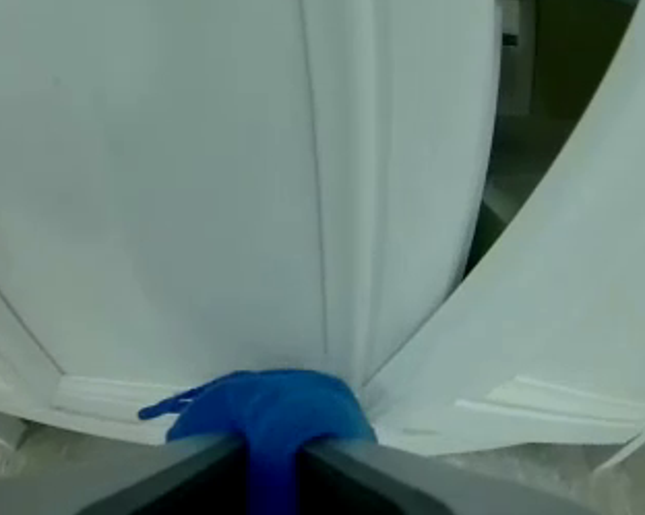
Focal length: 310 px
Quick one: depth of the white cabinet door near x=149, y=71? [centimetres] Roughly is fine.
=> Roughly 8 centimetres.
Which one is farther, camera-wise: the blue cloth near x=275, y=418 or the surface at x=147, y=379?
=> The surface at x=147, y=379.
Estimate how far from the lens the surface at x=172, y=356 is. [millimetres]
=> Roughly 152 millimetres.
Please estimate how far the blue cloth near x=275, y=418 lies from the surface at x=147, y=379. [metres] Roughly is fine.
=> Roughly 0.12 metres.
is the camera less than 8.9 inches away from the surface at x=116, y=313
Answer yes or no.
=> Yes.
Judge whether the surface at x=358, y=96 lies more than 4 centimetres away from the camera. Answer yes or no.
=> Yes.
